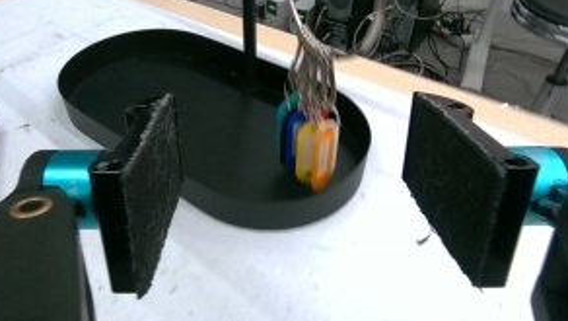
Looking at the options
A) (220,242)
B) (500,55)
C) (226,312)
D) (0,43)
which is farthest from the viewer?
(500,55)

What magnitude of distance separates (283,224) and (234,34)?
1.059ft

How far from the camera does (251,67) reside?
0.390m

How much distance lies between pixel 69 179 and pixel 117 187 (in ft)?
0.050

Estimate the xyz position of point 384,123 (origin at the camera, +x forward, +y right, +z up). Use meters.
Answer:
(0.380, 0.088, 0.033)

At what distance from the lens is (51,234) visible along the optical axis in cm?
6.3

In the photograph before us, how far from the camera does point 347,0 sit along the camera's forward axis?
1.550 metres

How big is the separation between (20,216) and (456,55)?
196.9 cm

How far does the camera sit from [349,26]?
1.617 meters

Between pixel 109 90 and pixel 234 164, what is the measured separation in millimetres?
163

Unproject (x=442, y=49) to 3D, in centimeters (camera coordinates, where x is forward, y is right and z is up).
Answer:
(185.5, 68.4, 48.2)

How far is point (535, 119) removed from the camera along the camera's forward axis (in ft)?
1.347

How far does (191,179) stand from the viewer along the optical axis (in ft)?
0.919

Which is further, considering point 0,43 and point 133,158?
point 0,43

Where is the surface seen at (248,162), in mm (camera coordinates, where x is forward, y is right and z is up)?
(335, -29, -1)

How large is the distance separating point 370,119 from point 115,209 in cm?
33.0

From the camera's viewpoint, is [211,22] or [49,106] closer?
[49,106]

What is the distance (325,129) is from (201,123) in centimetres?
13.3

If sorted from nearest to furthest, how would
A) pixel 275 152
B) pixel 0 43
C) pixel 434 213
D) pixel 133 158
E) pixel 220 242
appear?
1. pixel 133 158
2. pixel 434 213
3. pixel 220 242
4. pixel 275 152
5. pixel 0 43

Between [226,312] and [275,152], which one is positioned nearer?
[226,312]

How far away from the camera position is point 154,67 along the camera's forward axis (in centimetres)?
43.6

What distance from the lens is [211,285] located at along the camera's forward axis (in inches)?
10.07

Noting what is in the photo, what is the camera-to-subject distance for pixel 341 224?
29.5 cm
